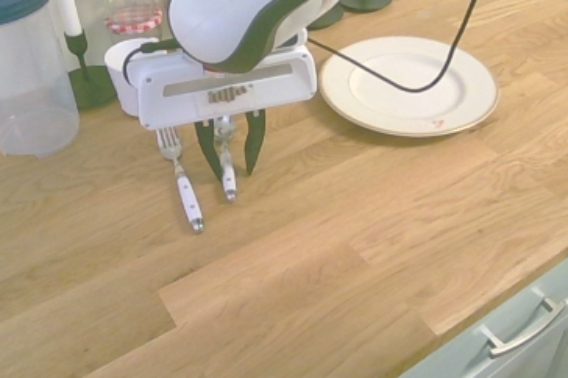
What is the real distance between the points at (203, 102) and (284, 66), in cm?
9.6
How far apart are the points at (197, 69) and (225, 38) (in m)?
0.183
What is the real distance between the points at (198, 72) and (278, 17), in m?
0.218
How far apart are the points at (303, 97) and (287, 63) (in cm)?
4.9
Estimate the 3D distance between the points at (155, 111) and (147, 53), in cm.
6.4
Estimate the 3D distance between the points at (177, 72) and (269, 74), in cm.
10.0
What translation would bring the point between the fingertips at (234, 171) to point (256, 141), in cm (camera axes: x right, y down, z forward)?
2.9, -3.7, -2.9
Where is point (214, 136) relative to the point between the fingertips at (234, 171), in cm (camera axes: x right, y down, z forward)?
-1.8, -4.4, -5.0
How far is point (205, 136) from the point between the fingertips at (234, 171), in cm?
7.5
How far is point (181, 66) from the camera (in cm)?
63.4
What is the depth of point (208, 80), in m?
0.655
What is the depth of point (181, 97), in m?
0.654
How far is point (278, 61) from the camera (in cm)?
66.2
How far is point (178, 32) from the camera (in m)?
0.485
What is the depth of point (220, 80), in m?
0.659
